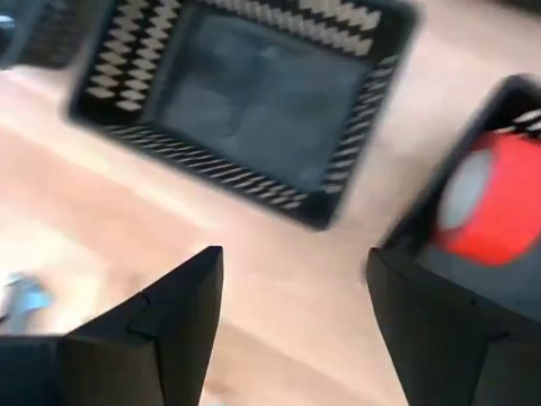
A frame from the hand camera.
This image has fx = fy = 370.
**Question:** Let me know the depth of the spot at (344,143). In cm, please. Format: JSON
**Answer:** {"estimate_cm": 21.2}

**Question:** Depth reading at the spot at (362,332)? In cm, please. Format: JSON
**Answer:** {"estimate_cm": 22.3}

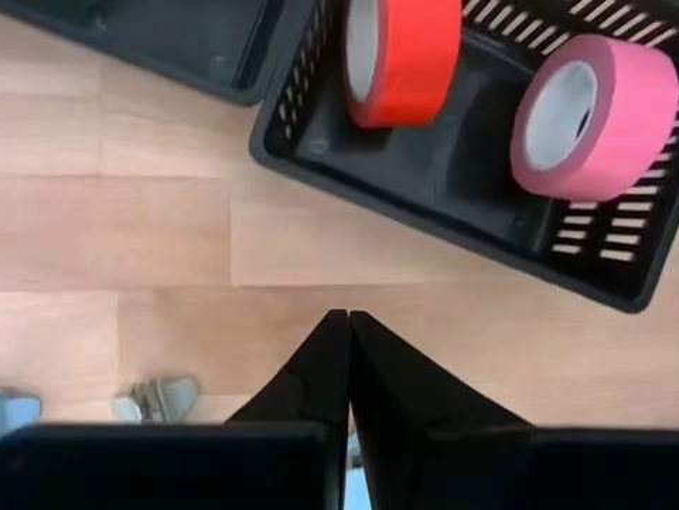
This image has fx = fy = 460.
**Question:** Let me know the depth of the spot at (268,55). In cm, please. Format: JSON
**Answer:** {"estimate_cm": 19.2}

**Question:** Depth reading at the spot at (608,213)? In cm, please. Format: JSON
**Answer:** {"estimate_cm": 20.0}

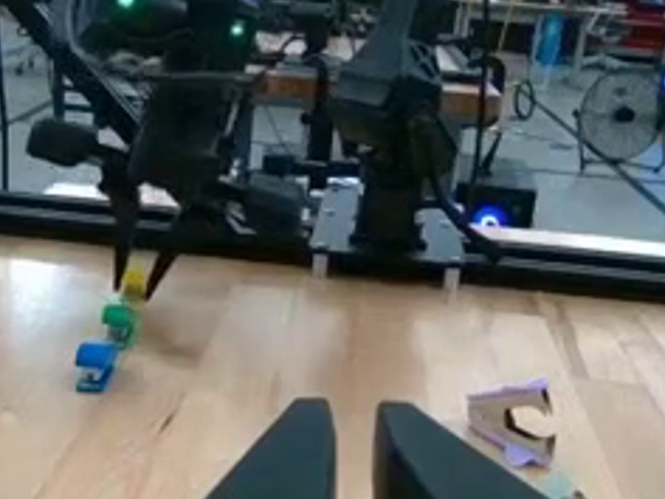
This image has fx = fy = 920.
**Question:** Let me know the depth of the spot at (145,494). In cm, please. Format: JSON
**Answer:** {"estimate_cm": 42.1}

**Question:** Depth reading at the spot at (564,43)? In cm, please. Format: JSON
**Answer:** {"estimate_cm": 461.8}

